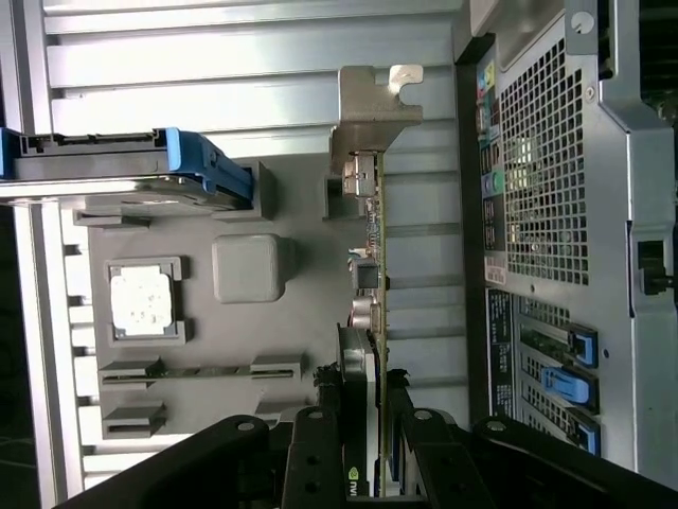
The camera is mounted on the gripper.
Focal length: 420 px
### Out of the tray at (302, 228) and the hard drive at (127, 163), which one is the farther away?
tray

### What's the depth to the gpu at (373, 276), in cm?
15.9

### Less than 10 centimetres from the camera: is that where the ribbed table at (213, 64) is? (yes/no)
no

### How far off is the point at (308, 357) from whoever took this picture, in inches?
12.5

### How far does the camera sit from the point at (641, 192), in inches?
5.9

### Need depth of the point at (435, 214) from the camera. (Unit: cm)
31.8

